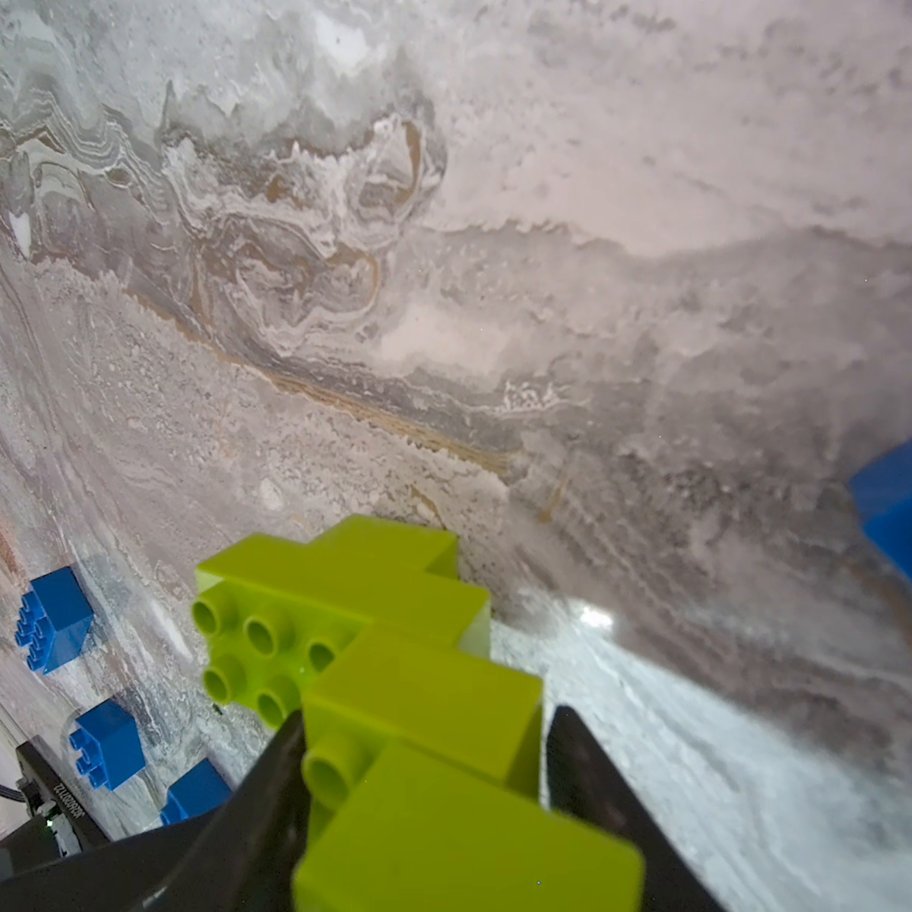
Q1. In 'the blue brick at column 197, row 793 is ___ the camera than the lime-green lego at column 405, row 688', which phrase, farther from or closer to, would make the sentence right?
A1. farther from

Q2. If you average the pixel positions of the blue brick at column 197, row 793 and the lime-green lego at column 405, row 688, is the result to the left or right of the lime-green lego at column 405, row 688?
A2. left

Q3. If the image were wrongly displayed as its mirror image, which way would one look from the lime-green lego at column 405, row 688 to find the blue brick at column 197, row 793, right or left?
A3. right

